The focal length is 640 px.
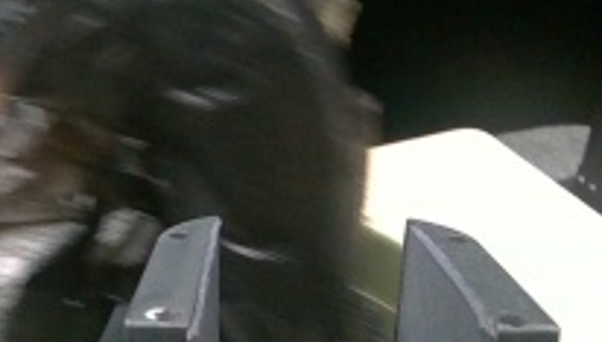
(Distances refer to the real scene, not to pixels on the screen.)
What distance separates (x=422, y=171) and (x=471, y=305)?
0.57 meters

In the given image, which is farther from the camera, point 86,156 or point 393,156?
point 393,156

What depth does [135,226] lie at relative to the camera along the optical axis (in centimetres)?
14.5

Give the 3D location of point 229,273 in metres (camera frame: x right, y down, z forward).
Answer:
(-0.016, 0.022, 0.136)

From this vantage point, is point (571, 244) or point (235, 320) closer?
point (235, 320)

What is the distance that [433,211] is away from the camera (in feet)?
1.92

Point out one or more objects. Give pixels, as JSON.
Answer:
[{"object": "blurred bag", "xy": [214, 121]}]

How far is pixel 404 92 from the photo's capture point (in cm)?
139.6

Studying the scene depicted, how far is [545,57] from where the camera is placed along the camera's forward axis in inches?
58.88

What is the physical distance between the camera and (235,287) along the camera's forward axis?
0.13m

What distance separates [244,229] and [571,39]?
1.52 meters

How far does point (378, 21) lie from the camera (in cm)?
129.7

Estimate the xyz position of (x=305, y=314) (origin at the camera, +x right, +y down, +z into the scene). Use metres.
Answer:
(0.001, 0.030, 0.130)

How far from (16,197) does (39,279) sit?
2.9 centimetres

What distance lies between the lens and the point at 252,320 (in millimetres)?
130

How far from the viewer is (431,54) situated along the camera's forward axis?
1.38 m

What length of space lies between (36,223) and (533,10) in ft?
4.71

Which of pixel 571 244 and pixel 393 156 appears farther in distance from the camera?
pixel 393 156
